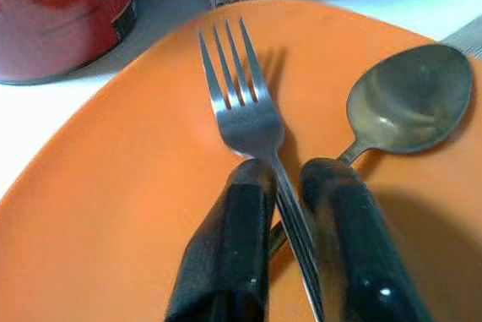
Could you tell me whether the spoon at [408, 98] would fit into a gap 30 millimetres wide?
No.
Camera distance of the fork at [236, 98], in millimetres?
145 millimetres.
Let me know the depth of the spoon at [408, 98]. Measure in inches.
5.2 inches.
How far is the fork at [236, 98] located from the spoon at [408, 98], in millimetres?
69 millimetres.
